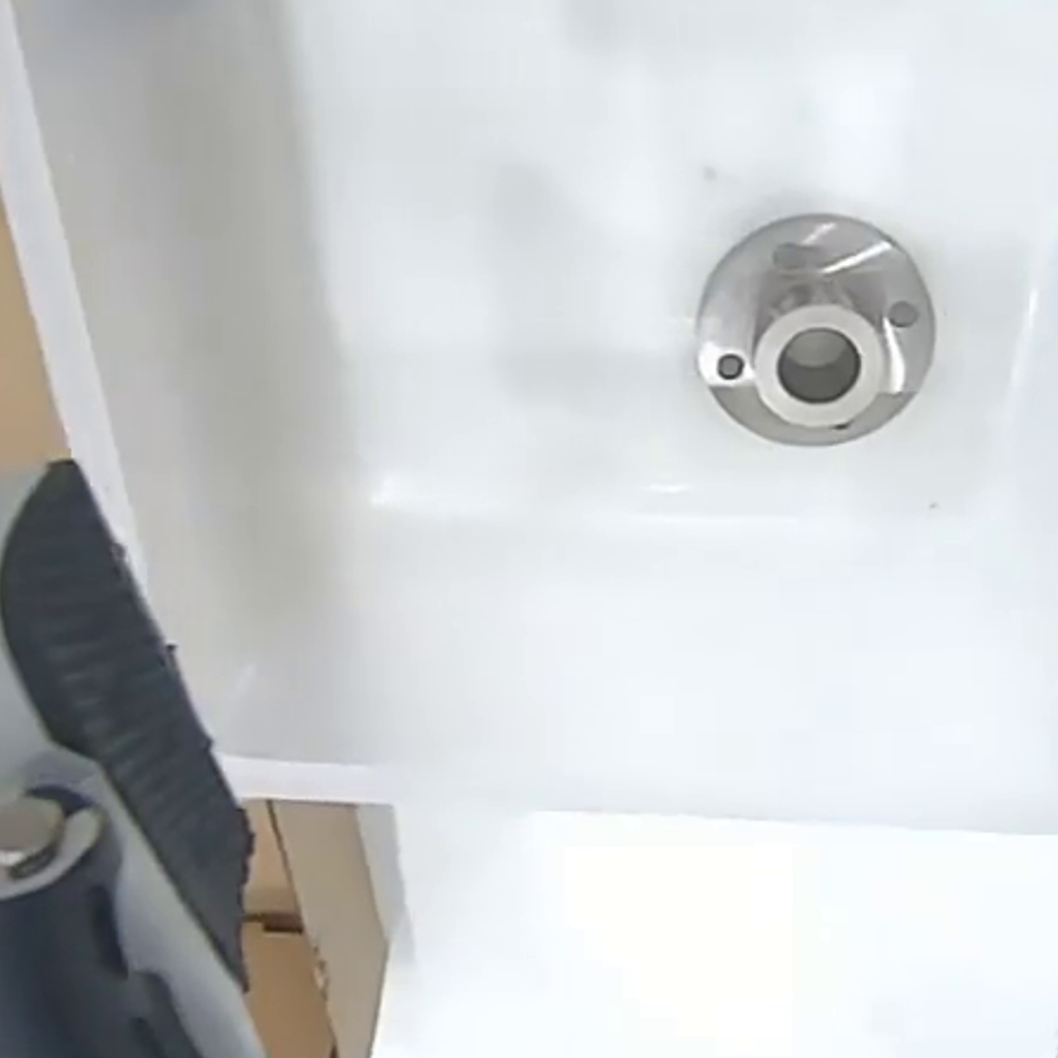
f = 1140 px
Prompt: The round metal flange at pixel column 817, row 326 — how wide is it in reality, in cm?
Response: 5.5

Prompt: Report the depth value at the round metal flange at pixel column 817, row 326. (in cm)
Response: 24.9

